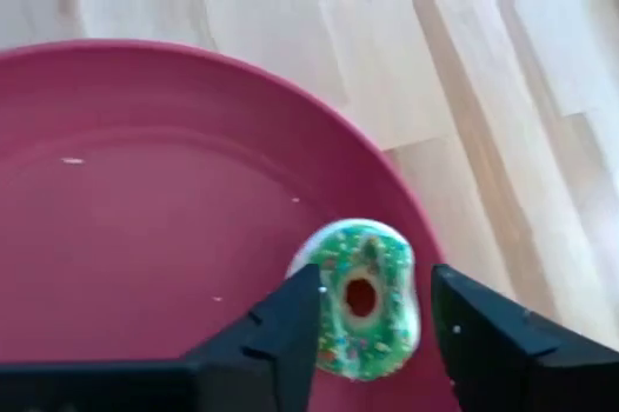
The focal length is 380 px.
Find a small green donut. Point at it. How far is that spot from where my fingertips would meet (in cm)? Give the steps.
Where the fingertips would meet: at (378, 277), depth ≈ 10.9 cm
Small green donut: at (360, 296), depth ≈ 11.5 cm
Ahead = object depth - fingertip depth = 11.5 - 10.9 = 0.6 cm
Right of the fingertips ≈ -0.5 cm
Down from the fingertips ≈ 0.7 cm
Distance = sqrt(ahead^2 + right^2 + down^2) = sqrt(0.6^2 + (-0.5)^2 + 0.7^2) = 1.0 cm
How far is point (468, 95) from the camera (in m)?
0.163
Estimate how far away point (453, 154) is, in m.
0.157
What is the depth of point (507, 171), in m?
0.161
